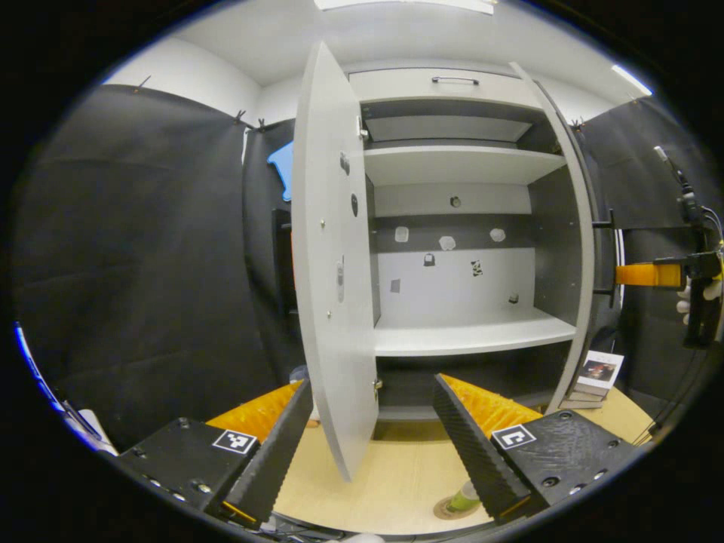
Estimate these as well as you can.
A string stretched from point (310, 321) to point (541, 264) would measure 64 cm.
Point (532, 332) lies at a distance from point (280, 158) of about 114 cm.
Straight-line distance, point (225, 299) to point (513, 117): 113 cm.
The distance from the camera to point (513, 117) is 38 cm.
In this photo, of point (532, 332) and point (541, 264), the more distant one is point (541, 264).
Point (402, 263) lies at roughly 65 cm from the camera.
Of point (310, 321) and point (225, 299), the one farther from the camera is point (225, 299).
